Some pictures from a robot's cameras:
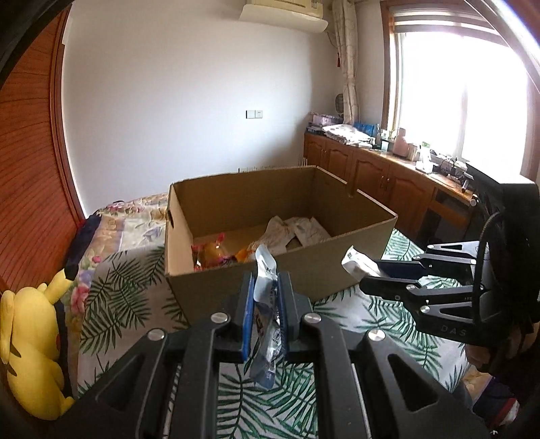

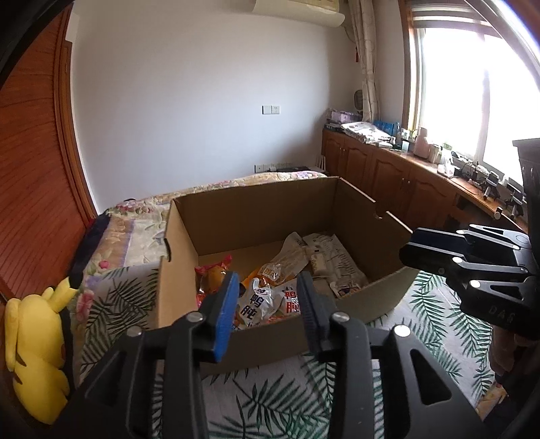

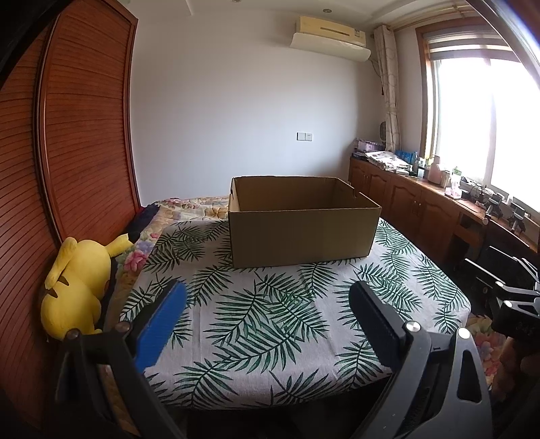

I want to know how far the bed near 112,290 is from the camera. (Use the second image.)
Roughly 282 mm from the viewpoint.

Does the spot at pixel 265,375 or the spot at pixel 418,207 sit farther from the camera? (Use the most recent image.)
I'd go with the spot at pixel 418,207.

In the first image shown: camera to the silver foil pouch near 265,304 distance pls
110 mm.

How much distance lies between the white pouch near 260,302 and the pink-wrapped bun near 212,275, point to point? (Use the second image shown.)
Just about 82 mm.

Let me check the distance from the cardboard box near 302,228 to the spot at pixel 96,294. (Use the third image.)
roughly 630 mm

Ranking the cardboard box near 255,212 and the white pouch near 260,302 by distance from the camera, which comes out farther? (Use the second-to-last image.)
The cardboard box is further away.

